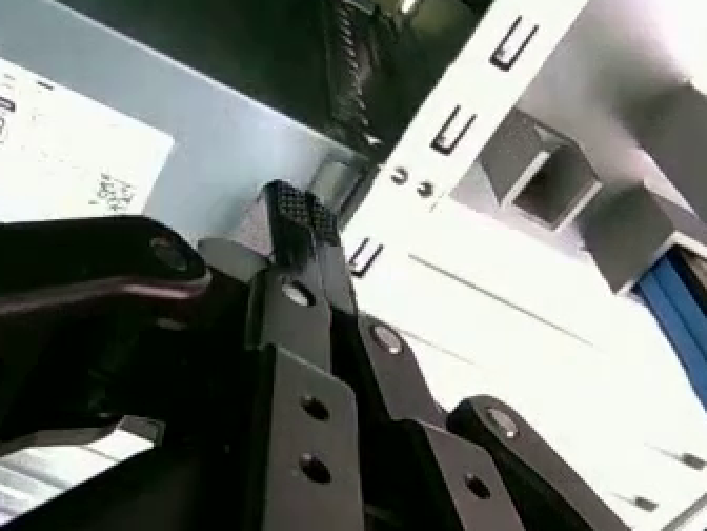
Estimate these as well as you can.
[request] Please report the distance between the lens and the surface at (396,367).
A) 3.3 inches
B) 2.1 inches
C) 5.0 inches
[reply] C
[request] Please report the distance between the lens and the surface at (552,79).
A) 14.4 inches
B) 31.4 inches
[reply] A
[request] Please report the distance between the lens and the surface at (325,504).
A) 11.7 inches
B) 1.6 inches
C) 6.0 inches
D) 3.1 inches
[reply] D
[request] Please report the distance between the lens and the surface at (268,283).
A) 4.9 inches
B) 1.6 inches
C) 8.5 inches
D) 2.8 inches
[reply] A
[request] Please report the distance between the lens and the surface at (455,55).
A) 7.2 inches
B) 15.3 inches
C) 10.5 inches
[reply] A
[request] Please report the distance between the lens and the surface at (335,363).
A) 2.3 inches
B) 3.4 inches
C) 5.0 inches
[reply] C
